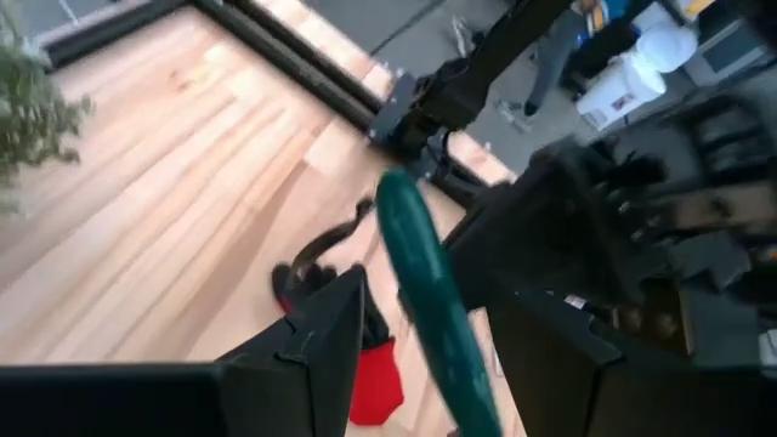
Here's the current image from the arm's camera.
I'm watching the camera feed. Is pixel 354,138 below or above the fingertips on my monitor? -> above
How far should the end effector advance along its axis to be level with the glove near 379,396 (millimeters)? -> 206 millimeters
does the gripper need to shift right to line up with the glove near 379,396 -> no
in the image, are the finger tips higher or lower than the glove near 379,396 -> higher
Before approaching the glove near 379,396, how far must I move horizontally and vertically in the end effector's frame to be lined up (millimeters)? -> left 23 millimeters / down 236 millimeters
